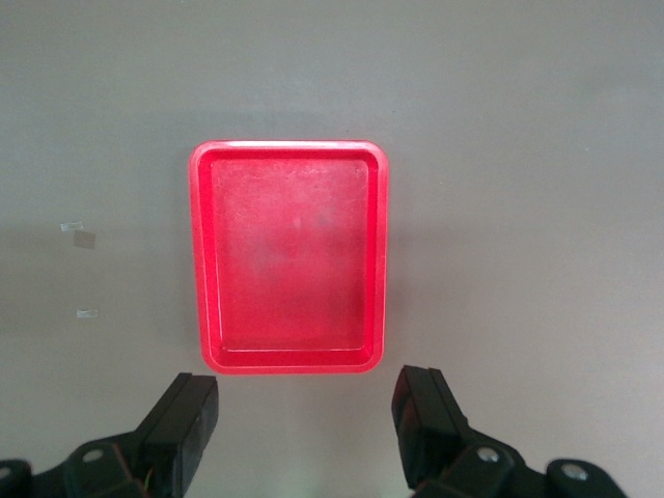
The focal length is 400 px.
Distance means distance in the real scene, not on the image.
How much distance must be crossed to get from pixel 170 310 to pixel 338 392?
28.6 centimetres

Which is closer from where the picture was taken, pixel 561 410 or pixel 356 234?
pixel 356 234

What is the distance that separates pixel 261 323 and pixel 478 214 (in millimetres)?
355

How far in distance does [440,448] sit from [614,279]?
577mm

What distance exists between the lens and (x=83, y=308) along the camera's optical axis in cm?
59.1

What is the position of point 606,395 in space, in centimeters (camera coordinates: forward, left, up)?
(64.5, -44.1, -23.6)

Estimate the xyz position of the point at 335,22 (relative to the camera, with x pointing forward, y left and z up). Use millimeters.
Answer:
(521, -1, 298)

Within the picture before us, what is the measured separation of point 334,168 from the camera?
0.557 meters

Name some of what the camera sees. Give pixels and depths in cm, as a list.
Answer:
- red tray (209, 260): 56.1 cm

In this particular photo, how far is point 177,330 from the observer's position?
602 millimetres

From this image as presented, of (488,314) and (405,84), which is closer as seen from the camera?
(405,84)

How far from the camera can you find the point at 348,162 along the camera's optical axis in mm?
555

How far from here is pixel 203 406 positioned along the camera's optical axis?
0.183 meters

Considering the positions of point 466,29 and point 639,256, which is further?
point 639,256

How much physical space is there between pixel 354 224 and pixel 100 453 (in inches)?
18.33

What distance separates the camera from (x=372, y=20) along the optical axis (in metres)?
0.521

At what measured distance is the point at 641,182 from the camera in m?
0.574

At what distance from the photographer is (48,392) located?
2.024ft
